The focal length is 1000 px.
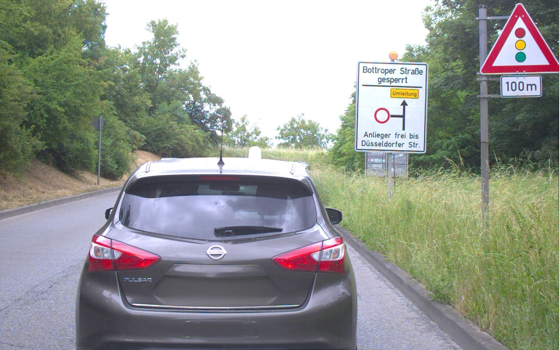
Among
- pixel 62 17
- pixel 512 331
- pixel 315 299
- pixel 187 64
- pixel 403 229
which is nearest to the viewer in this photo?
pixel 315 299

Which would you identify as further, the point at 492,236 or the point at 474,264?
the point at 492,236

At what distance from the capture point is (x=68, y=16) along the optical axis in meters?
38.1

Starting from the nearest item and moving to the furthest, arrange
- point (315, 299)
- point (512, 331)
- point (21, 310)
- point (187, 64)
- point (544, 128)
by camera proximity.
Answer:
1. point (315, 299)
2. point (512, 331)
3. point (21, 310)
4. point (544, 128)
5. point (187, 64)

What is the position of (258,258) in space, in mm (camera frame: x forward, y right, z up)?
(5791, -113, -503)

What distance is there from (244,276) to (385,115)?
1674cm

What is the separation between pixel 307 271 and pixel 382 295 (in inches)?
223

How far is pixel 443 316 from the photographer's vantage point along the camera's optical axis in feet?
30.5

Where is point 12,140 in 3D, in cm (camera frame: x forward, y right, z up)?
(3044, -810, 94)

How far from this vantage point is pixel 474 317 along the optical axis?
8.67 meters

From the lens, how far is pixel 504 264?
8593mm

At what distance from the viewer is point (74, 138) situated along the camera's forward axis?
35540mm

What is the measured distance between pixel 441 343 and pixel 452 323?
47cm

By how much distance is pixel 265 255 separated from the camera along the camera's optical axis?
5.83 m

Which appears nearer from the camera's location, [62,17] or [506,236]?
[506,236]

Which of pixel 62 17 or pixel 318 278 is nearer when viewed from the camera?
pixel 318 278

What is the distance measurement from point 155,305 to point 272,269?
0.71m

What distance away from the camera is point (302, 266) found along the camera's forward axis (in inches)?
232

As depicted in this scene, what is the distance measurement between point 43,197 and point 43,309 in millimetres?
20290

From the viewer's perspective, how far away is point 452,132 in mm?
35303

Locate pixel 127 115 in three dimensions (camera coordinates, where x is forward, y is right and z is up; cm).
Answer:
(5919, -890, 327)

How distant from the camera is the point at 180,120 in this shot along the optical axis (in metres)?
73.4

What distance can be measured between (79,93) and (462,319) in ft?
86.7
